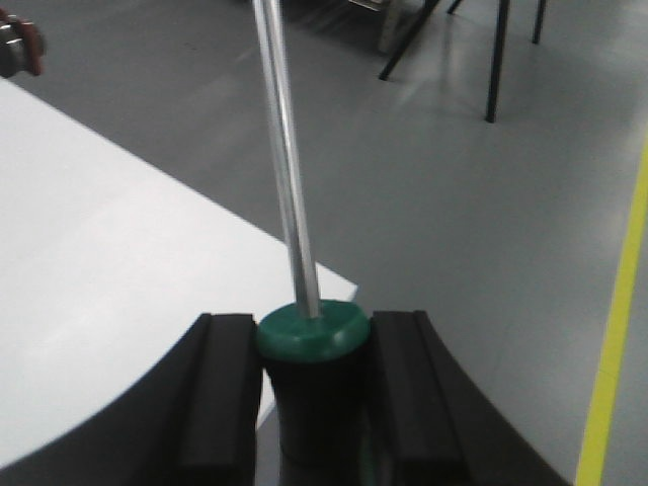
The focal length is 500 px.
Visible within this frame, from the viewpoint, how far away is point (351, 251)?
1.655 meters

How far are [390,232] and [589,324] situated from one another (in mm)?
676

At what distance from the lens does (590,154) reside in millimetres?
2196

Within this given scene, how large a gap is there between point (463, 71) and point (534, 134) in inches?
21.11

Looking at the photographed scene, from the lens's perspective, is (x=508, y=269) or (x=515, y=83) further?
(x=515, y=83)

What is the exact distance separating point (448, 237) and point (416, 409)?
172.8cm

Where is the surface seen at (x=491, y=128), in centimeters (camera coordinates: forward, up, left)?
(224.0, 40.7, -80.0)

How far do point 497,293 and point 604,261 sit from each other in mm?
461

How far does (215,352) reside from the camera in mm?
94

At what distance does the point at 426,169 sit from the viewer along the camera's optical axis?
1984 mm

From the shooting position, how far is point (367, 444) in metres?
0.108

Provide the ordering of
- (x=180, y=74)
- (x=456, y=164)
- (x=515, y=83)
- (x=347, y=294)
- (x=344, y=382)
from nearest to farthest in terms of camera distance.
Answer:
(x=344, y=382), (x=347, y=294), (x=456, y=164), (x=180, y=74), (x=515, y=83)

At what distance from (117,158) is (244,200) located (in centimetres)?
109.2

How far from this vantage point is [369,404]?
98 mm

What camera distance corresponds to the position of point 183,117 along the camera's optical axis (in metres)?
2.069

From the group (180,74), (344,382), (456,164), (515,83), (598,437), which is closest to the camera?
(344,382)

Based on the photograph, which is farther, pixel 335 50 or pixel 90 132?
pixel 335 50

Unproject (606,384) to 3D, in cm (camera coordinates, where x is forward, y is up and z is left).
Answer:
(143.0, -47.0, -83.8)

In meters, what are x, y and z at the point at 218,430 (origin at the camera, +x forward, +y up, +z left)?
(0.075, -0.032, 0.014)

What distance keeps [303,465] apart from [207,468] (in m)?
0.042

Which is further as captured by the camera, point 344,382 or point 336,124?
point 336,124

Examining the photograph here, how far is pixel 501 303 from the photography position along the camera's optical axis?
62.18 inches

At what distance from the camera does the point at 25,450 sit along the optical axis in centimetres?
42.8
